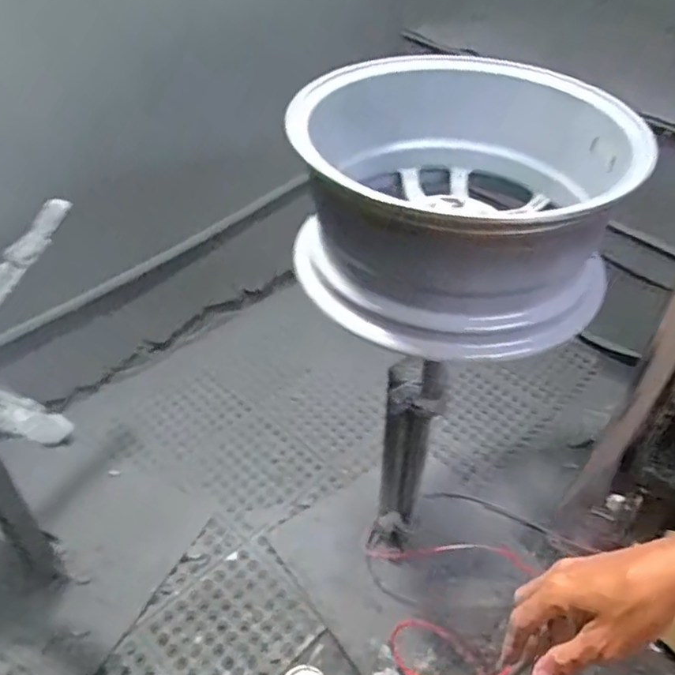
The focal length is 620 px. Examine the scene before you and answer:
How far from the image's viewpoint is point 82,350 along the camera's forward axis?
1.848 meters

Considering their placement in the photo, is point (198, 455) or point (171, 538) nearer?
point (171, 538)

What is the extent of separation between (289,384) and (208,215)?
0.601m

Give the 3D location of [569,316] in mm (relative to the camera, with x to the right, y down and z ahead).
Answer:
(282, -25, 743)

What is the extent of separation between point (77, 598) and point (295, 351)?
107.5cm

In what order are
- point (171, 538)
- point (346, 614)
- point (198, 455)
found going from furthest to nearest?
1. point (198, 455)
2. point (171, 538)
3. point (346, 614)

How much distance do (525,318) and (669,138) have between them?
0.904 metres

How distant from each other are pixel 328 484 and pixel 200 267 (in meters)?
0.876

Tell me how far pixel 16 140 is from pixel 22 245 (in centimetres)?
59.1

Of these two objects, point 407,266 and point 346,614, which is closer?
point 407,266

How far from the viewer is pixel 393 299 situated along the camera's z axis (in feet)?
2.444

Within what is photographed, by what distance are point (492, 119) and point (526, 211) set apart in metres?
0.145

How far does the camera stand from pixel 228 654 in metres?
1.360

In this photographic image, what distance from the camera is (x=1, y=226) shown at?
5.549ft

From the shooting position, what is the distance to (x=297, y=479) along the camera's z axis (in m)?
1.682

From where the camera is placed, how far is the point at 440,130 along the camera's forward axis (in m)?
1.004

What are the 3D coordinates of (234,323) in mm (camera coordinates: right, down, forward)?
(-353, -49, 2171)

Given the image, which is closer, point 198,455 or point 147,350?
point 198,455

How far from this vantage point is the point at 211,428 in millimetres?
1819

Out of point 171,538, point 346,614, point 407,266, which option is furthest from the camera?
point 171,538

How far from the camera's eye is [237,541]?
1564 mm

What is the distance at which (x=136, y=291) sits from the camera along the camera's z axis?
1.915m

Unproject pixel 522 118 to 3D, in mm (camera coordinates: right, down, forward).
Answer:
(266, -314, 891)
